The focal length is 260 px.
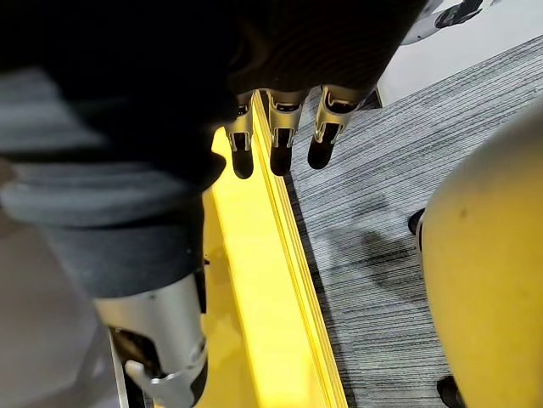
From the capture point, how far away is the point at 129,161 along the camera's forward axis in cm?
4.9

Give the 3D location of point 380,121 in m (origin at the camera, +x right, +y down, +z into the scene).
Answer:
(0.257, -0.209, 0.569)

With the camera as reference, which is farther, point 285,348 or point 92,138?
point 285,348

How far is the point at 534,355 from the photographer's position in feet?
0.336

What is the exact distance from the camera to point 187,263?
0.223 ft

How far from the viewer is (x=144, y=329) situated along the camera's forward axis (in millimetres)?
68

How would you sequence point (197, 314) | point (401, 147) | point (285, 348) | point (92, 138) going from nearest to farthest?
1. point (92, 138)
2. point (197, 314)
3. point (285, 348)
4. point (401, 147)

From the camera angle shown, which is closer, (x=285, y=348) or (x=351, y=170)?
(x=285, y=348)

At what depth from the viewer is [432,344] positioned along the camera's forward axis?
0.533 metres

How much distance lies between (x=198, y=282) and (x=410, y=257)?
58.2 centimetres

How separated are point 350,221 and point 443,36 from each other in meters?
0.372

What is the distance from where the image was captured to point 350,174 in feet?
1.994

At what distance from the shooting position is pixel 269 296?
47.6cm

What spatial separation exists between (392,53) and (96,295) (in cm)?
9.9

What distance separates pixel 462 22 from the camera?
0.372m

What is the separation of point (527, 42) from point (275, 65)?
2.154ft

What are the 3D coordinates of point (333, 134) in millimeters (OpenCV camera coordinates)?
(35, -42, 133)

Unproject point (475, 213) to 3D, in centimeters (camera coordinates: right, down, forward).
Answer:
(8.4, -0.1, 10.1)

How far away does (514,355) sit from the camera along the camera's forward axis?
0.111 metres

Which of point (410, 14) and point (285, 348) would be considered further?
point (285, 348)

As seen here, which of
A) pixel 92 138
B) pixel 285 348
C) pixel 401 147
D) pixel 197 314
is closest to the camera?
pixel 92 138

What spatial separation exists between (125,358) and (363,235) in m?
0.588
